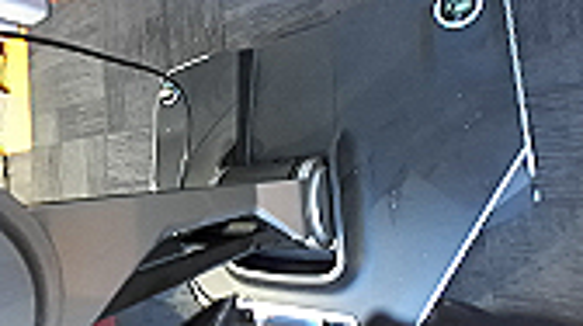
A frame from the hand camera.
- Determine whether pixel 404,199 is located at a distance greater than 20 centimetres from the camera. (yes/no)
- yes
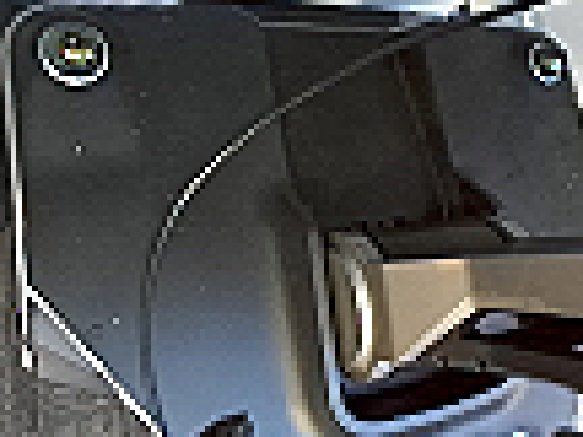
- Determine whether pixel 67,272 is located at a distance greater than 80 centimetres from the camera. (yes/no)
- no
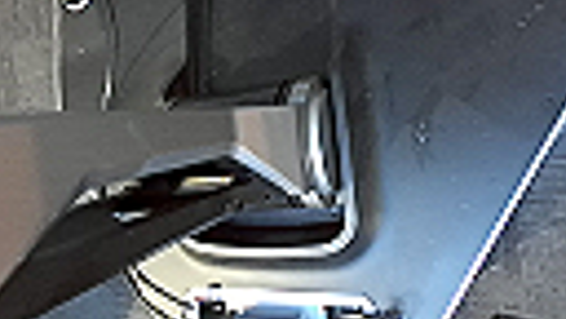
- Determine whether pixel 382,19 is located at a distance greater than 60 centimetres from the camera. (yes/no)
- no
